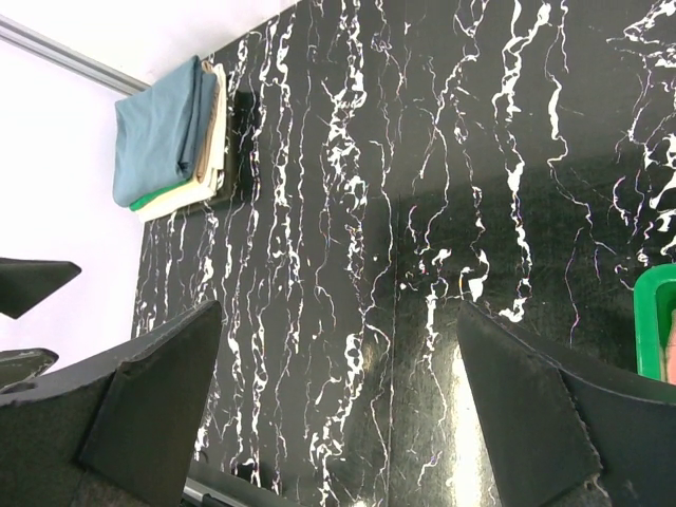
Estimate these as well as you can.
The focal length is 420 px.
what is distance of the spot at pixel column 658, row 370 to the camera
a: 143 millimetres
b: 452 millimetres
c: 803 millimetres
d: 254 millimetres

d

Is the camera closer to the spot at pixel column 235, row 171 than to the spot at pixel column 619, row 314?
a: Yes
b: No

b

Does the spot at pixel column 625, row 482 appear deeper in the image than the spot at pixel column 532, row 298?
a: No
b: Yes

a

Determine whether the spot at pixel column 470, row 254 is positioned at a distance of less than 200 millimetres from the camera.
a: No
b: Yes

a

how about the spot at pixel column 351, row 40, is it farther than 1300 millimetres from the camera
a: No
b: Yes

a

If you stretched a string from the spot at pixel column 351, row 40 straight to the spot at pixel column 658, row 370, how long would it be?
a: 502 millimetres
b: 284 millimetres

a

